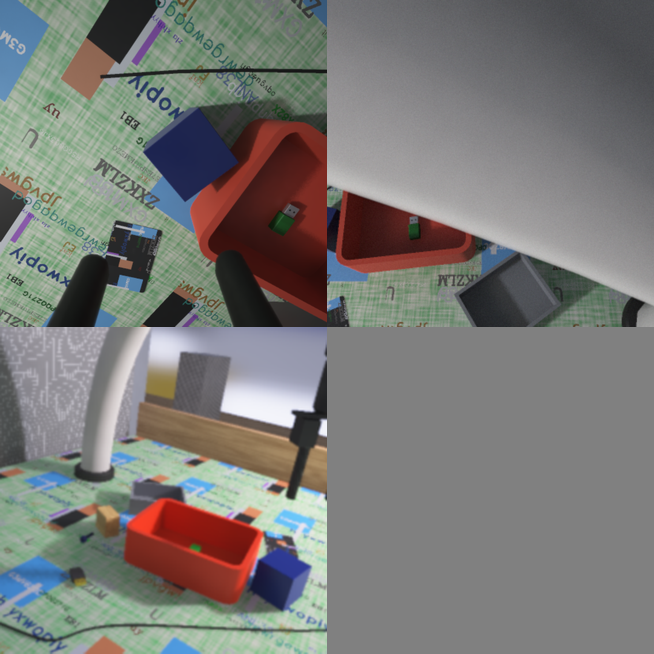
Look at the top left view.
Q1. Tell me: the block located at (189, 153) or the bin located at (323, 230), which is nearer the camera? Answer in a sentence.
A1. Of the two, the block located at (189, 153) and the bin located at (323, 230), the one nearest the camera is the block.

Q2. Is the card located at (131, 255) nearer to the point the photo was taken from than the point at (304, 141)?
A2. Nope

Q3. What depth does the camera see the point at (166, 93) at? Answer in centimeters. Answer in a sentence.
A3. The distance from the camera to the point at (166, 93) is 20.1 cm.

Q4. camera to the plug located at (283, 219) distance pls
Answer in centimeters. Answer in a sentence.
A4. Measured from the camera, the plug located at (283, 219) is 22.1 cm away.

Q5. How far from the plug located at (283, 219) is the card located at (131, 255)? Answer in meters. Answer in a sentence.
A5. Going straight from the card located at (131, 255) to the plug located at (283, 219) covers 0.167 m.

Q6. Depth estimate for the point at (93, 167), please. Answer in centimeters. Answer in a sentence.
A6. From the viewpoint of this photo, the point at (93, 167) is 21.8 cm away.

